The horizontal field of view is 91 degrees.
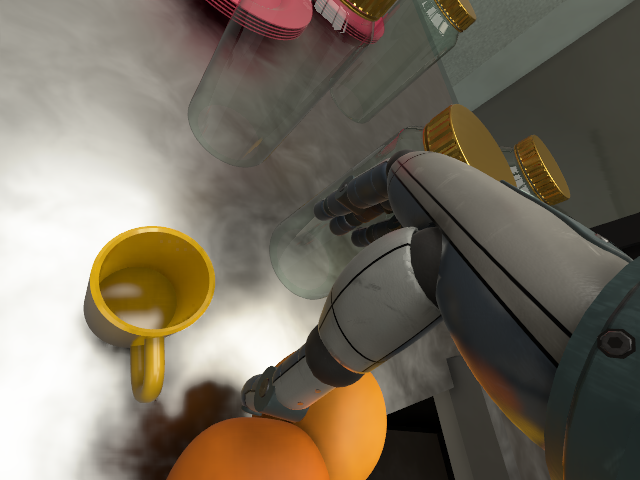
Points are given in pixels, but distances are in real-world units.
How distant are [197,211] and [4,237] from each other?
13.7cm

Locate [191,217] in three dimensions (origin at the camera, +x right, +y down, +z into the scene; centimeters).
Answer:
(-12.4, -2.2, 30.3)

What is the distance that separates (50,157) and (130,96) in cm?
10.2

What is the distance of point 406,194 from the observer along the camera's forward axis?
101mm

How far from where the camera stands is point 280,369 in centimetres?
11.8

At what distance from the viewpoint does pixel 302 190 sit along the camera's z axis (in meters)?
0.414

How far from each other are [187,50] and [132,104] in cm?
12.1

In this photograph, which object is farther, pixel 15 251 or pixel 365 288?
pixel 15 251

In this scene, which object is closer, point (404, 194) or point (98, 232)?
point (404, 194)

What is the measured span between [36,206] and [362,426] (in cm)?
27.0

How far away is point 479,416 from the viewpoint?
430 millimetres

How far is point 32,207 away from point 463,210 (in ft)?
0.947

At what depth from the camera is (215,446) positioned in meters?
0.143

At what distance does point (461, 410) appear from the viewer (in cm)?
44.9

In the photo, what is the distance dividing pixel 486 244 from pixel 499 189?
23 millimetres

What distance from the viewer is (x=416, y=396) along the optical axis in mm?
404

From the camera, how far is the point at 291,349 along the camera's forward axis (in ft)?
1.041

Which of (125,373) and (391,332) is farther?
(125,373)

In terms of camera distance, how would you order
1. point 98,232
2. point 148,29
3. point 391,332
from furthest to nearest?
point 148,29 > point 98,232 > point 391,332

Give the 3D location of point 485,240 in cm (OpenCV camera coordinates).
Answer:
(3.6, 0.0, 6.7)

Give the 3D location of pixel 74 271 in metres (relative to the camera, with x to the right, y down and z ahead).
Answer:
(-0.180, 0.023, 0.230)

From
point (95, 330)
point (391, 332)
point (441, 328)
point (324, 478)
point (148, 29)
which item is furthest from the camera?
point (441, 328)

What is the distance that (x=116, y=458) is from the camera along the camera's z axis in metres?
0.207
